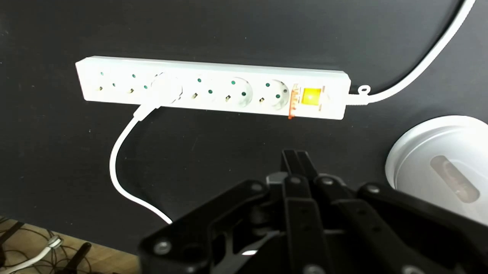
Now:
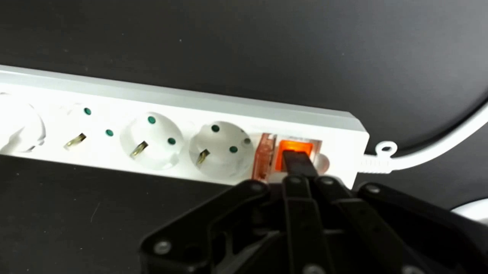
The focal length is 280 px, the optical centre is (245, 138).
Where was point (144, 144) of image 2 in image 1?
[228, 96]
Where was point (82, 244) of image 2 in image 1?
[186, 166]
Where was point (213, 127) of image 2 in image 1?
[266, 84]
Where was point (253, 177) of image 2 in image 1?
[289, 109]
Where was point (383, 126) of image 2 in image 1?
[363, 77]
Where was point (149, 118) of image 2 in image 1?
[232, 81]
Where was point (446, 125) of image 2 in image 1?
[401, 73]
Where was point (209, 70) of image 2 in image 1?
[261, 52]
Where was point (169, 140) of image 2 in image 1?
[242, 93]
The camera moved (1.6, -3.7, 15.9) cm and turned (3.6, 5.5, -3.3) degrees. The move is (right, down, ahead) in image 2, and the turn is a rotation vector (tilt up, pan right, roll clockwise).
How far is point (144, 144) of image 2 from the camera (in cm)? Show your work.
Same point in image 1: (228, 96)
Lens distortion: small
Corrected for the turn = (228, 96) rotated by (-3.6, -5.5, 3.3) degrees = (203, 112)
Disparity in x = 203 - 144 = 59 px
Pixels from centre = 203 - 245 = -42 px
Depth = (focal length · move right - pixels from centre · move ahead) / disparity = (280 · 1.6 - (-42) · 15.9) / 59 = (448 - (-667.8)) / 59 = 1115.8 / 59 = 18.9 cm
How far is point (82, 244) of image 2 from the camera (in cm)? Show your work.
Same point in image 1: (186, 166)
Lens distortion: small
Corrected for the turn = (186, 166) rotated by (-3.6, -5.5, 3.3) degrees = (155, 181)
Disparity in x = 155 - 82 = 73 px
Pixels from centre = 155 - 245 = -90 px
Depth = (focal length · move right - pixels from centre · move ahead) / disparity = (280 · 1.6 - (-90) · 15.9) / 73 = (448 - (-1431)) / 73 = 1879 / 73 = 25.7 cm
